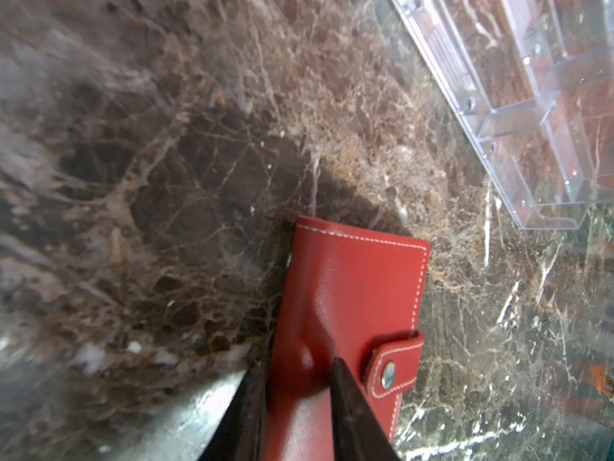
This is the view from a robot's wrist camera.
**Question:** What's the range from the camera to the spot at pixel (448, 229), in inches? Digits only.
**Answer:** 6.4

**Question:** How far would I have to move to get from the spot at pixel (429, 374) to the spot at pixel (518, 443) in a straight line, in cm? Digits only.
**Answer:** 20.1

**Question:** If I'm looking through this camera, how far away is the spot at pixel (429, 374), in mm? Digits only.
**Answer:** 172

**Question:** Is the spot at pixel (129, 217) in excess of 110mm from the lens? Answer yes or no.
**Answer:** No.

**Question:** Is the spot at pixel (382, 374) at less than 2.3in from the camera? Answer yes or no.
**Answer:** No.

